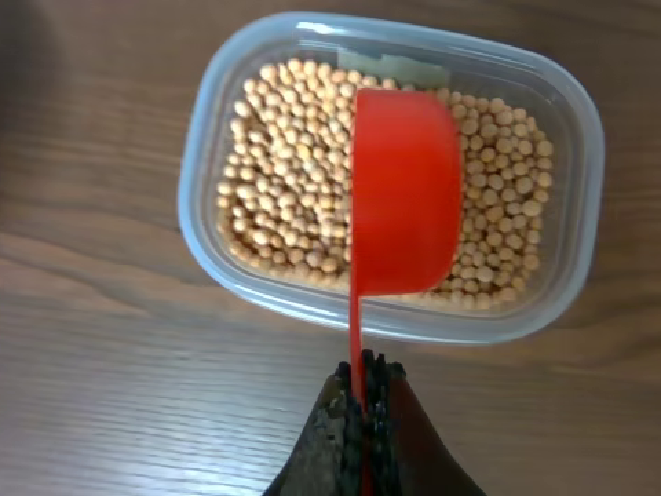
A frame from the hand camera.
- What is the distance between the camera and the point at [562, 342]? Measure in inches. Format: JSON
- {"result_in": 9.2}
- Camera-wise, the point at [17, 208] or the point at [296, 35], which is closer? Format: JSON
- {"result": "point at [296, 35]"}
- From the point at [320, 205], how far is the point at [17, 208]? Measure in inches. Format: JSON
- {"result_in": 7.0}
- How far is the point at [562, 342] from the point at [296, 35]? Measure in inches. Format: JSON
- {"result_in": 7.9}
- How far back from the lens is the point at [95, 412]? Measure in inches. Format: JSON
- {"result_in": 9.5}
